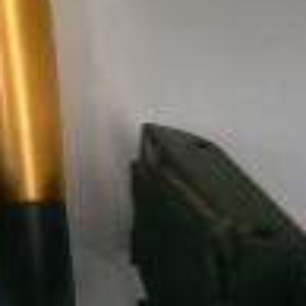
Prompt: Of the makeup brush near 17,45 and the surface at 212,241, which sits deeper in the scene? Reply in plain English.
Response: The makeup brush near 17,45, I'd say.

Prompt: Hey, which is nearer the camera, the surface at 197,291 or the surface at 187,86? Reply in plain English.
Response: It looks like the surface at 197,291 is nearer.

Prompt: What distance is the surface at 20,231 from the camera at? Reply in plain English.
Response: Its depth is about 9.9 centimetres.

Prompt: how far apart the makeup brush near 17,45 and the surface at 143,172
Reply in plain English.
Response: Close to 2.6 centimetres.

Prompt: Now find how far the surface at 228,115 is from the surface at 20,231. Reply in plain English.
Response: Estimated: 4.0 centimetres.

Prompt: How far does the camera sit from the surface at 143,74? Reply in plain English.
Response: Maybe 11.5 centimetres.

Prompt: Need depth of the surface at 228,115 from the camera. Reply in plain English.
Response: 11.8 centimetres from the camera.

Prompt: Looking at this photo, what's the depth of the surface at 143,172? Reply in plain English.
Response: 9.1 centimetres or so.

